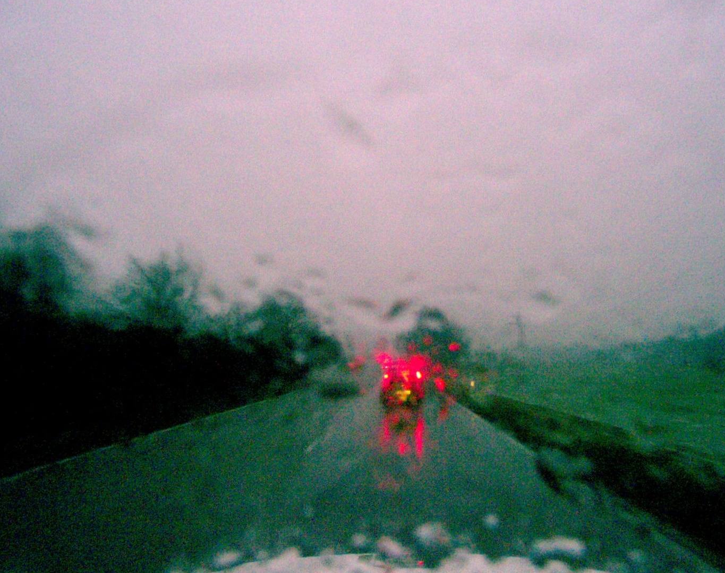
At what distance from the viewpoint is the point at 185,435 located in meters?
11.2

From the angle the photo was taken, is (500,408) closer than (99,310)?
Yes

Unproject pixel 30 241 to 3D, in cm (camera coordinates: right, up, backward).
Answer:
(-1018, 125, -1689)

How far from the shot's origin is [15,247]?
1677 centimetres

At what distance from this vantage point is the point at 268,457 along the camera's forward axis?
823cm

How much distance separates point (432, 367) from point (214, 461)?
10.4 m

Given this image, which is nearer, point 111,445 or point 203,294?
point 111,445

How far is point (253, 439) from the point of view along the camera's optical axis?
10.2 meters

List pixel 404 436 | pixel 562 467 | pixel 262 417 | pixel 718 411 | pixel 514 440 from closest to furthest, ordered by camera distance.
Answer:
pixel 562 467 < pixel 514 440 < pixel 262 417 < pixel 404 436 < pixel 718 411

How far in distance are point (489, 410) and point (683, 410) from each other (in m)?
32.0

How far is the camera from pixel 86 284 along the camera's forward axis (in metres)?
19.1

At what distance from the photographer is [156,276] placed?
93.4 feet

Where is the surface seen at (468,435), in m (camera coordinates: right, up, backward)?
(4.33, -5.97, -19.98)

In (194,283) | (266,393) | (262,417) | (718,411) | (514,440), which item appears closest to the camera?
(514,440)

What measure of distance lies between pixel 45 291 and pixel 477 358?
1528cm

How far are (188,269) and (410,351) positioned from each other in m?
16.4

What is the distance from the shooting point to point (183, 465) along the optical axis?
300 inches

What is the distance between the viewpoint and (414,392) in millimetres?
17196

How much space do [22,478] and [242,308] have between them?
39.7 meters

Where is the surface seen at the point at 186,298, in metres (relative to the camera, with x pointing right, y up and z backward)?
(-10.36, -0.87, -31.58)

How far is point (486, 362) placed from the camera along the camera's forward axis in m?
20.3

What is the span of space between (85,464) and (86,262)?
1231 cm

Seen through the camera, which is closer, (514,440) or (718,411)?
(514,440)
